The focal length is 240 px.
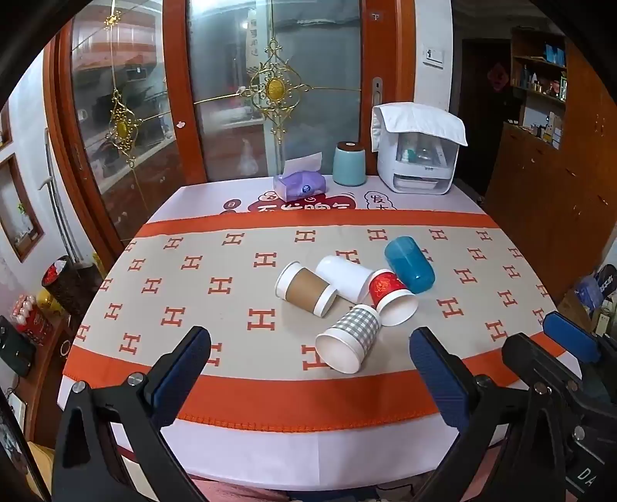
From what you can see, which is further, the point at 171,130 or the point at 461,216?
the point at 171,130

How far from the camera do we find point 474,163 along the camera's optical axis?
2104 mm

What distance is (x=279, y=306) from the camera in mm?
402

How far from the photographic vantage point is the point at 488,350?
30.3 centimetres

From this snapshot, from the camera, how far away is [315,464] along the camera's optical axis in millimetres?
214

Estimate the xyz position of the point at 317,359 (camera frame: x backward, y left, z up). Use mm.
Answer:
(-329, -16, -143)

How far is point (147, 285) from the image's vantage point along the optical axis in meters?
0.438

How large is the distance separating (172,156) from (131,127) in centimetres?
25.2

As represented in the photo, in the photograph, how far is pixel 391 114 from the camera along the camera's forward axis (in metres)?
0.547

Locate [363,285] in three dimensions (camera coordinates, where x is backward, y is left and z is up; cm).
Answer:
(-36.4, -8.8, -3.7)

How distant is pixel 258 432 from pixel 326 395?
10.6 cm

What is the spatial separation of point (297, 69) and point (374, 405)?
0.905 meters

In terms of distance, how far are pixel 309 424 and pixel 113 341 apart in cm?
39.0

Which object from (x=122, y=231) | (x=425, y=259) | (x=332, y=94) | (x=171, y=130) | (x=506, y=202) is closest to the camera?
(x=425, y=259)

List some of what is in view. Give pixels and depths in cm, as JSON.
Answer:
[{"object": "brown-sleeved paper cup", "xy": [307, 290], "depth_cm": 36.1}, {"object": "white appliance", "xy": [420, 155], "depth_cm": 63.4}, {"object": "red paper cup", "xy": [391, 295], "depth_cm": 33.2}, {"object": "white cup", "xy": [345, 278], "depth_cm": 38.2}, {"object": "purple tissue pack", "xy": [301, 185], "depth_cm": 66.3}, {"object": "desk", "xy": [231, 436], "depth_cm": 23.8}]

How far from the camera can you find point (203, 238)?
0.558 m

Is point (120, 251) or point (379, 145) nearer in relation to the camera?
point (379, 145)

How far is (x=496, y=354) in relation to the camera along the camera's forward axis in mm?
295
